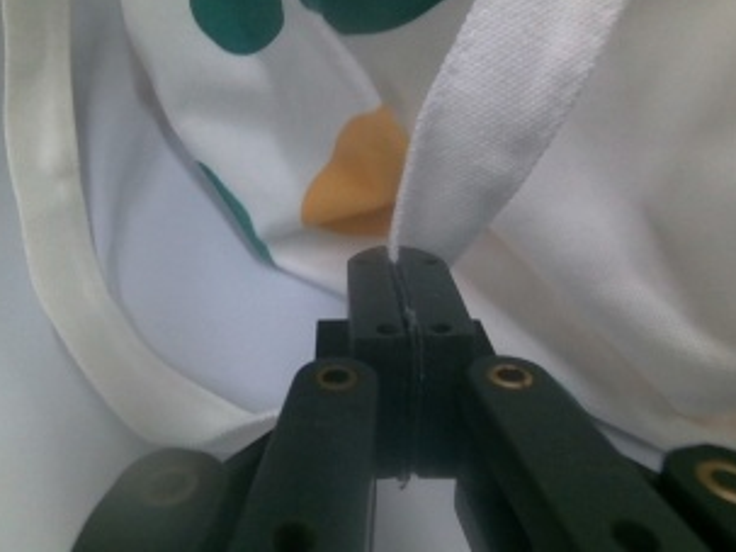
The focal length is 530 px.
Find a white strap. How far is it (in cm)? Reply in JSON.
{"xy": [545, 10], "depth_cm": 8.6}
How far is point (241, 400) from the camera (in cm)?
16.0
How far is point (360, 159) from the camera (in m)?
0.167
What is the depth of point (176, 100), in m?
0.189
